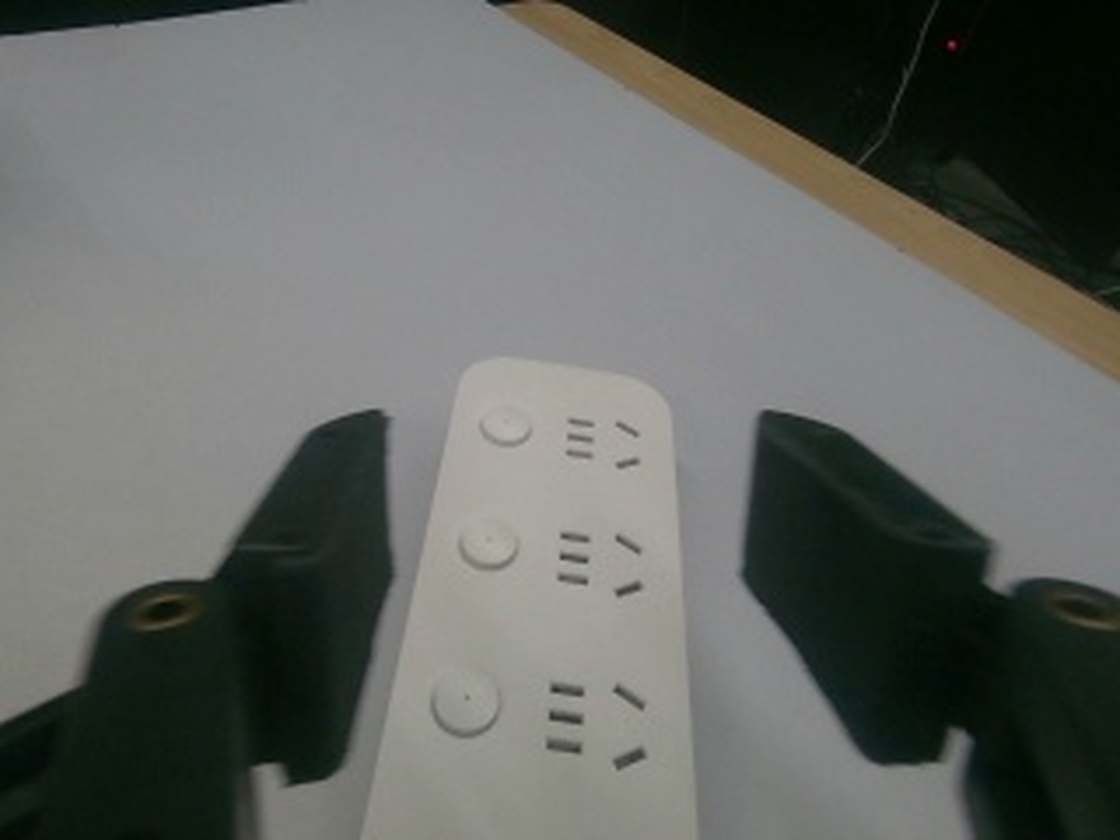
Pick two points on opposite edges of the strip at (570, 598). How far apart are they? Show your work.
True size: about 6.6 cm
Endpoints: (414, 598), (680, 598)
Size in the image = 680 - 414 = 266 px
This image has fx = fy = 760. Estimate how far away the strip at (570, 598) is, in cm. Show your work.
Distance = focal length * true size / size in the image = 760 * 6.6 / 266 = 18.9 cm
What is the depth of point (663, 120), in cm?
46.9
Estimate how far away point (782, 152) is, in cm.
45.5
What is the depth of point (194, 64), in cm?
44.7
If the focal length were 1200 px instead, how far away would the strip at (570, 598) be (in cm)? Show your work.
Distance = focal length * true size / size in the image = 1200 * 6.6 / 266 = 29.8 cm
